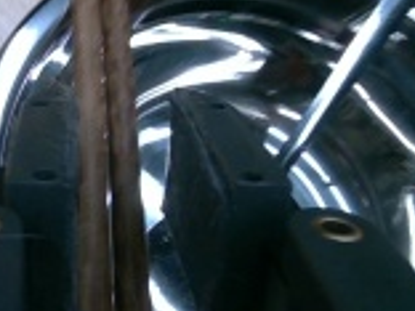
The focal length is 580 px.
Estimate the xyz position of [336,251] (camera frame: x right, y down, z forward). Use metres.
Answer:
(0.014, 0.011, 0.072)

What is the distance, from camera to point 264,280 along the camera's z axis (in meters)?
0.08

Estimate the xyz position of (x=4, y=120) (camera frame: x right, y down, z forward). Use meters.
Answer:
(-0.039, -0.006, 0.106)

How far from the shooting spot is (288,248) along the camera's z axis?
0.07 m

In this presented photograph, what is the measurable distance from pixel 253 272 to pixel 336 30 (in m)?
0.10

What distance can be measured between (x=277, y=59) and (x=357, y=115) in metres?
0.03

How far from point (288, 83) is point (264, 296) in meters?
0.10

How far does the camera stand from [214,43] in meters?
0.16

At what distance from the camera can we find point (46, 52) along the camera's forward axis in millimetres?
111

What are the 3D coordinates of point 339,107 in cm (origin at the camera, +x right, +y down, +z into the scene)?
(3.5, -1.3, 17.0)

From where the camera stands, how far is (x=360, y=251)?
73mm

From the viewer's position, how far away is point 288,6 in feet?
0.53

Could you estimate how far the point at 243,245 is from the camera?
0.258 feet

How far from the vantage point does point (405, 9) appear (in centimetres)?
15.9

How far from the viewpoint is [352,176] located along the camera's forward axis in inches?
6.94
